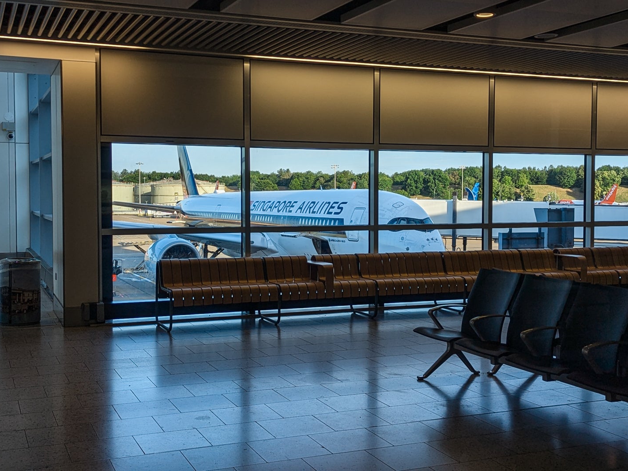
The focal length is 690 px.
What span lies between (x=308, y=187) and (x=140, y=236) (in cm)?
273

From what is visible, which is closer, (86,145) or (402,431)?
(402,431)

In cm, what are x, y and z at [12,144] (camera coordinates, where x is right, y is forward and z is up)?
(-802, 1828, 242)

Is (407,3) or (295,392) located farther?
(407,3)

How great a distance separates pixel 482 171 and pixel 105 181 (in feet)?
20.5

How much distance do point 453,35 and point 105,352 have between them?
5.67 metres

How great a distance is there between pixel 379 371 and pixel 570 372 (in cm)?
223

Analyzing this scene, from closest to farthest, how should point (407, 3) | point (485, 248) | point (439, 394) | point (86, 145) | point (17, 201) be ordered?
point (439, 394) → point (407, 3) → point (86, 145) → point (485, 248) → point (17, 201)

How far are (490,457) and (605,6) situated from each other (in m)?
5.27

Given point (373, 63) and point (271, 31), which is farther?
point (373, 63)

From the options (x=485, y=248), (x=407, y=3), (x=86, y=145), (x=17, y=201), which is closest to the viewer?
(x=407, y=3)

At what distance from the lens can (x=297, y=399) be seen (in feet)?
19.2

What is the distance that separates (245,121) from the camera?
10014 millimetres

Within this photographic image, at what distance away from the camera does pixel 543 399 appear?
5921mm

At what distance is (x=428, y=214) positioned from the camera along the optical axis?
11.5 meters

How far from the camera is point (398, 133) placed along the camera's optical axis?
36.0ft

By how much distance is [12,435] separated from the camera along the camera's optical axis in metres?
4.93

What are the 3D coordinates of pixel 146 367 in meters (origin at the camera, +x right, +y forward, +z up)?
(-1.71, 7.03, -1.35)

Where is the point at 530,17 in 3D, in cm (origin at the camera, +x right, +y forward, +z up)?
(246, 783, 248)

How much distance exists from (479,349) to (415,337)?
2770 mm

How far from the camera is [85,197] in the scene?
920cm

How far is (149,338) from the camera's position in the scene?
337 inches

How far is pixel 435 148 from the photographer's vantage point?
444 inches
